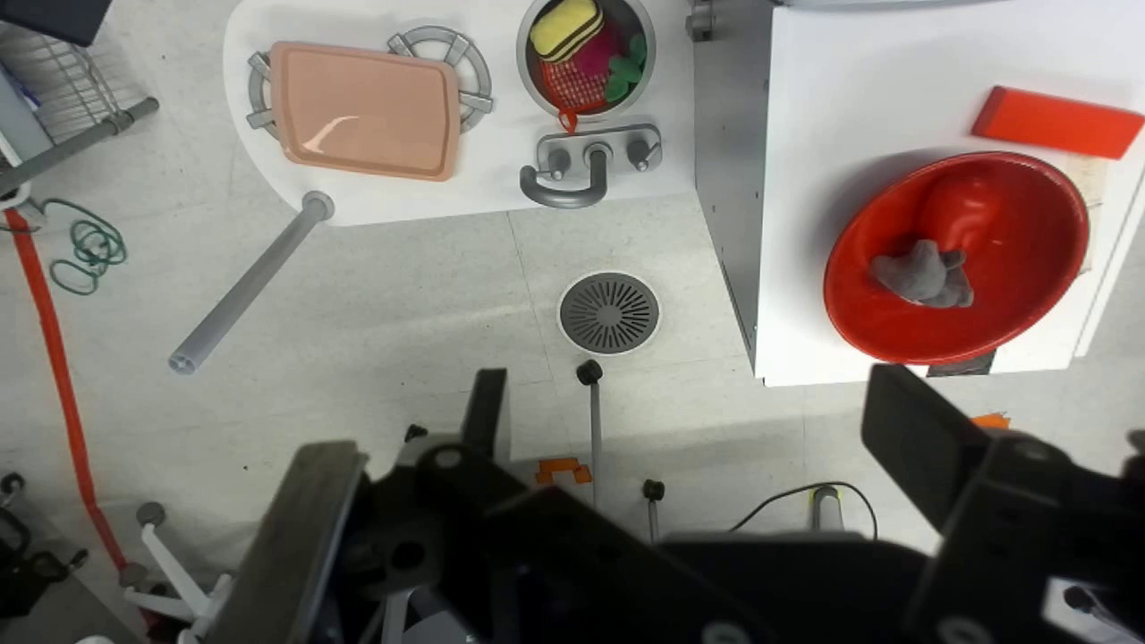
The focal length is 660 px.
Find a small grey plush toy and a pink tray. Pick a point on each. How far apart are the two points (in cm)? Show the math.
Small grey plush toy: at (926, 275), depth ≈ 45.4 cm
Pink tray: at (367, 107), depth ≈ 80.3 cm
Offset across the image ≈ 54.6 cm
Depth offset = 80.3 - 45.4 = 34.9 cm
Distance = sqrt(offset across the image^2 + depth offset^2) = sqrt(54.6^2 + 34.9^2) = 64.8 cm
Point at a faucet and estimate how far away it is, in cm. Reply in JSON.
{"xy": [578, 199], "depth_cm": 73.2}
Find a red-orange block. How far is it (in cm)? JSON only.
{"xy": [1060, 123], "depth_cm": 41.9}
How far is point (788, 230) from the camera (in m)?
0.475
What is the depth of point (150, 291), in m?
1.577
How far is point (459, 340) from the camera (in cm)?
163.6
